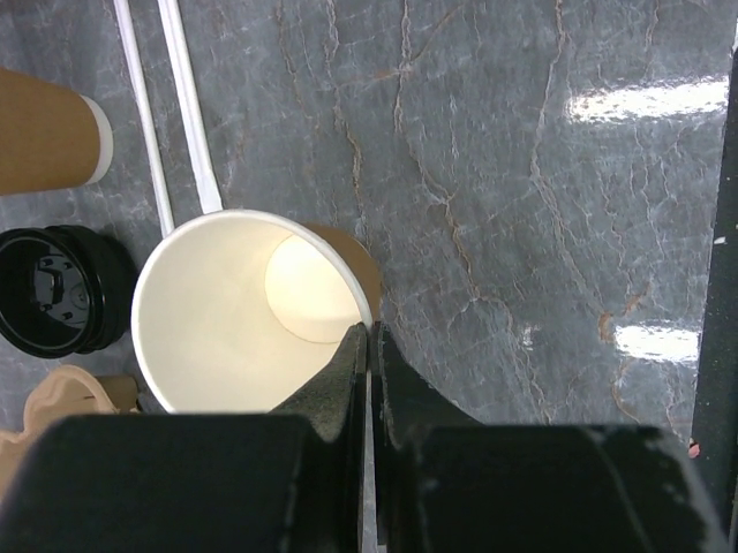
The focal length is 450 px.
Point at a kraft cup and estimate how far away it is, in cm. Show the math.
Location: (54, 131)
Edge pixels: (56, 85), (56, 188)
Size in pixels = 188 - 85 = 103 px
True size ≈ 6.4 cm
Depth = focal length × true size / size in pixels = 450 × 6.4 / 103 = 28.0 cm
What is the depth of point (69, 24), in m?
0.31
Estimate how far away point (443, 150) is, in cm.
22.7
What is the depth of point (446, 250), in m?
0.23
